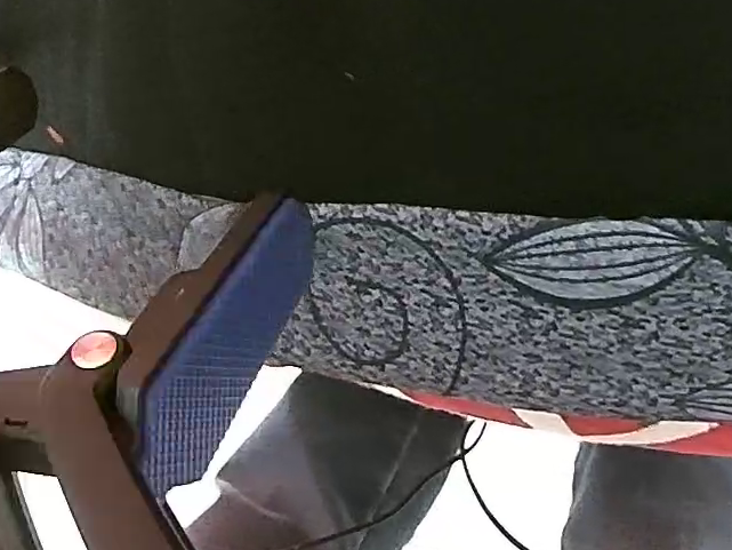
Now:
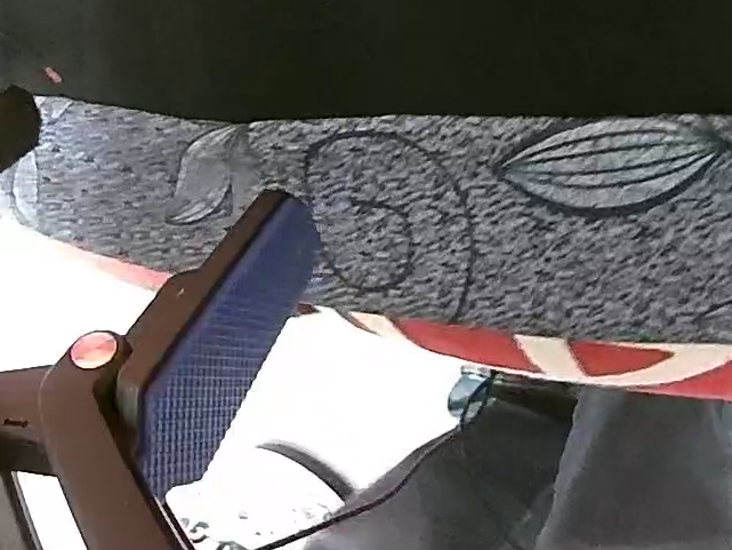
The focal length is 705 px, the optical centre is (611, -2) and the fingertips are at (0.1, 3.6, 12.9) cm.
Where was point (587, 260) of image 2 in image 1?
[573, 345]
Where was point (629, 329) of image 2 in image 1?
[614, 408]
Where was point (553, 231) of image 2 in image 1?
[540, 318]
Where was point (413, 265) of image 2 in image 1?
[408, 343]
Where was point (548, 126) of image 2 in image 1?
[535, 224]
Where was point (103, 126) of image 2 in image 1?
[106, 191]
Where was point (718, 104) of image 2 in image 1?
[699, 209]
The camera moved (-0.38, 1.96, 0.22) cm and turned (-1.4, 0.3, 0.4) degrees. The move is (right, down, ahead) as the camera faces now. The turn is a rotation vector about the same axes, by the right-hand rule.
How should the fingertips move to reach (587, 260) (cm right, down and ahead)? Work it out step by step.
In image 1: (573, 345)
Lens distortion: too large to triangulate
Estimated depth ≈ 15.7 cm
Right of the camera ≈ -0.6 cm
Down from the camera ≈ 6.1 cm
Offset = (right, down, depth) - fingertips = (-0.6, 6.1, 15.7) - (0.1, 3.6, 12.9) = (-0.7, 2.5, 2.8) cm
Between the fingers? no
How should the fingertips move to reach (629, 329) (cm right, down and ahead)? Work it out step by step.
In image 1: (614, 408)
Lens distortion: too large to triangulate
Estimated depth ≈ 15.4 cm
Right of the camera ≈ 0.4 cm
Down from the camera ≈ 7.9 cm
Offset = (right, down, depth) - fingertips = (0.4, 7.9, 15.4) - (0.1, 3.6, 12.9) = (0.3, 4.3, 2.5) cm
Between the fingers? no
